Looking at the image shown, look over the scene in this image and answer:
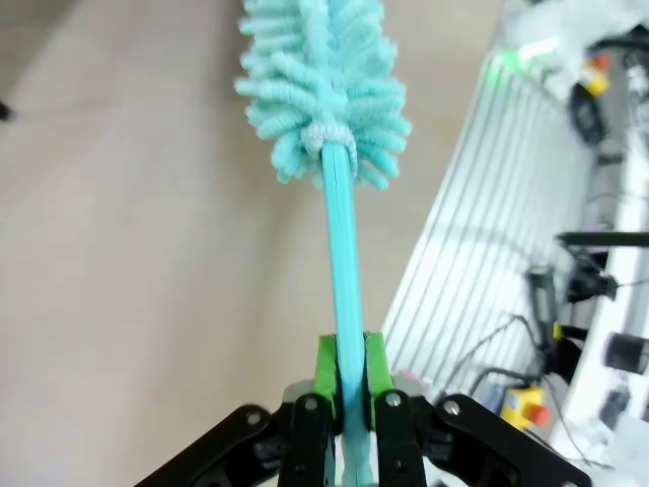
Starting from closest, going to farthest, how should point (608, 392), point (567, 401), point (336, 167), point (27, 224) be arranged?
point (336, 167)
point (27, 224)
point (567, 401)
point (608, 392)

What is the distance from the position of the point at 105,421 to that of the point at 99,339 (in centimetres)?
7.7

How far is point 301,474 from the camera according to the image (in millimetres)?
76

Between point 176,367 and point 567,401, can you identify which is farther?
point 567,401

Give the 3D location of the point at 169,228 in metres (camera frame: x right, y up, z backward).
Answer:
(-0.126, 0.016, -0.274)

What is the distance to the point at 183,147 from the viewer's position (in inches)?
10.79

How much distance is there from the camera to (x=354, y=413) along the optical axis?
11.9cm

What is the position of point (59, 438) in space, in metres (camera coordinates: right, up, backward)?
(-0.245, -0.172, -0.236)

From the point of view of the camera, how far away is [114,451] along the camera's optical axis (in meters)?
0.257

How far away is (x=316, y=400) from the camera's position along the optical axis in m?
0.104

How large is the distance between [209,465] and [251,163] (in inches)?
9.93

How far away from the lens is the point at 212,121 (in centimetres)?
28.1

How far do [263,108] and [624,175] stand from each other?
849mm

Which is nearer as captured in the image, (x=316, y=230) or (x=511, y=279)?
(x=316, y=230)

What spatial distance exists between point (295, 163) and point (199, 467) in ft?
0.365

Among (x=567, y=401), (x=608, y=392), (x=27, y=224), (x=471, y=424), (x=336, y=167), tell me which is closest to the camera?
(x=471, y=424)

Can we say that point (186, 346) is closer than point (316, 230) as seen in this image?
Yes

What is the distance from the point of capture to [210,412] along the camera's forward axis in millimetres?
291

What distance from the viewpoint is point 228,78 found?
0.283m

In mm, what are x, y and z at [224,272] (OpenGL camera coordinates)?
(-85, -19, -292)

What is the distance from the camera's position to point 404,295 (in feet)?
1.690

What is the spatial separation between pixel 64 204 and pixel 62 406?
0.174 metres

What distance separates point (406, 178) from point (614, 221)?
0.605 metres
